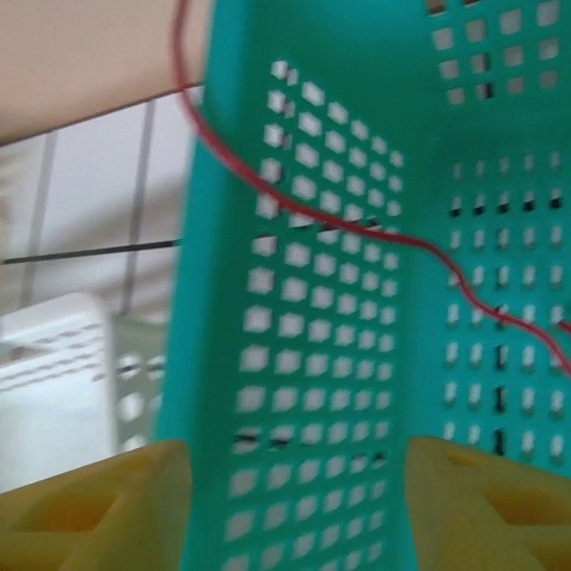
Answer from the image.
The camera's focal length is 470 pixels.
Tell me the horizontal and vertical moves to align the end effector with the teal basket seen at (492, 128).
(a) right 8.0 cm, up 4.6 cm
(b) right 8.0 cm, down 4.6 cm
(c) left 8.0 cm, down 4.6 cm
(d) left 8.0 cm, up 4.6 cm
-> a
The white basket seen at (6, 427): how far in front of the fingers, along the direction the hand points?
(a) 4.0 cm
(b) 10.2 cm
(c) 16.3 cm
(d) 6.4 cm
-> c
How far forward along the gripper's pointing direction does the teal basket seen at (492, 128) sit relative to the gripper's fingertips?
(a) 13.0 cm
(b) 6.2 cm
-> a
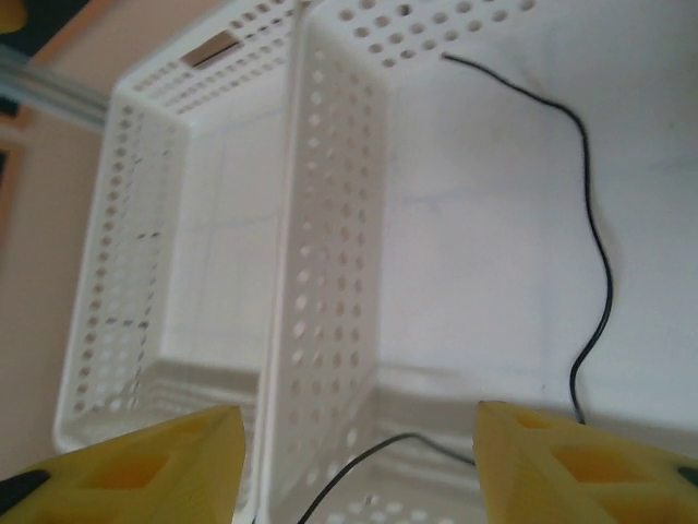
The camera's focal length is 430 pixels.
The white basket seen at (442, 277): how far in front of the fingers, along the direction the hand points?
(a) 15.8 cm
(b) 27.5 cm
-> a
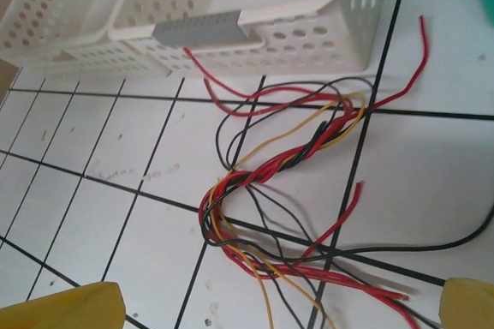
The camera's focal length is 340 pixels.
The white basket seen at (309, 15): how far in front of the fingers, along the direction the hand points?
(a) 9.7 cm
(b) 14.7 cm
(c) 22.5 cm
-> b
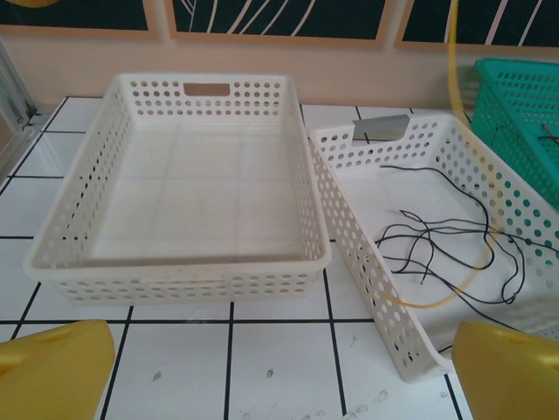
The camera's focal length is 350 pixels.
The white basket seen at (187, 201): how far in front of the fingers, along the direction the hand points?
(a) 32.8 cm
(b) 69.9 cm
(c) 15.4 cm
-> a
